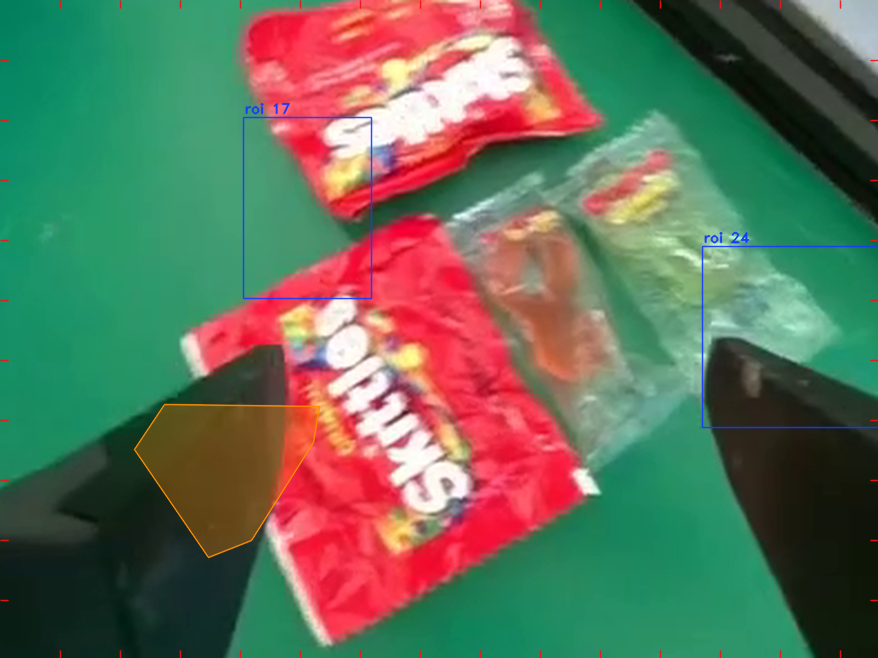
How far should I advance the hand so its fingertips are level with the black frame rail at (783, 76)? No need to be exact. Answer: ~94 millimetres.
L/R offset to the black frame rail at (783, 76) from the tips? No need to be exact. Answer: 81 millimetres to the right.
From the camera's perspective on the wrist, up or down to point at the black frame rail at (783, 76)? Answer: Up.
